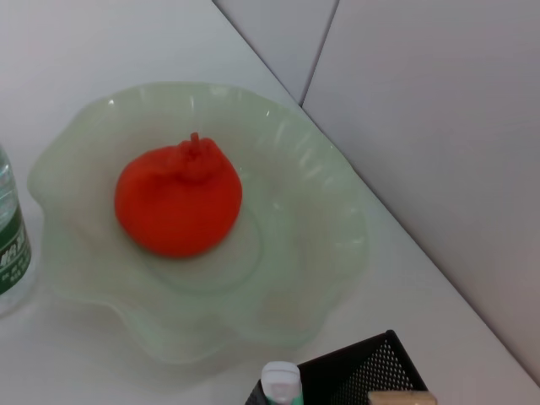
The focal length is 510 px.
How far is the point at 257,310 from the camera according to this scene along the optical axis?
0.349 m

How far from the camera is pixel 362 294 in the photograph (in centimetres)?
37.8

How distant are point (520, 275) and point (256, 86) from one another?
286 mm

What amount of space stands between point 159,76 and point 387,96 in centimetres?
21.3

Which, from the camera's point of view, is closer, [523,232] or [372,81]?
[523,232]

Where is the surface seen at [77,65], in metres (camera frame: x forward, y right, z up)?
(0.458, -0.176, 0.123)

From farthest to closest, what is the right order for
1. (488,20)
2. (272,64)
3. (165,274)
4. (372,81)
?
1. (272,64)
2. (372,81)
3. (165,274)
4. (488,20)

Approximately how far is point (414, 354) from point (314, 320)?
0.243 ft

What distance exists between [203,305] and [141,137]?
0.129 m

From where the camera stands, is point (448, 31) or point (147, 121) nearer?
point (448, 31)

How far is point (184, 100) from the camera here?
0.387 m

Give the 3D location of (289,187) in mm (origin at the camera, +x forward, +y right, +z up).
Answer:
(397, 11, 12)

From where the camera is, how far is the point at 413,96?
36.5cm

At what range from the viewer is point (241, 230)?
380 mm

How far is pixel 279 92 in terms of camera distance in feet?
1.633

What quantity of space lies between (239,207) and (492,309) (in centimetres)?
19.6

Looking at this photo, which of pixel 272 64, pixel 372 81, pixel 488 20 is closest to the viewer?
pixel 488 20

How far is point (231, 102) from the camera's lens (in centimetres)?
39.8

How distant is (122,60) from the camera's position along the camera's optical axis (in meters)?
0.475

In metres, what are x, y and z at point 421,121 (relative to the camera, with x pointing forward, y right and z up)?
(0.367, 0.104, 0.059)

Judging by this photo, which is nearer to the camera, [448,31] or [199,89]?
[448,31]

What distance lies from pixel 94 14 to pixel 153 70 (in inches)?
3.71

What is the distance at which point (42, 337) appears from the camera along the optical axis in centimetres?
31.0
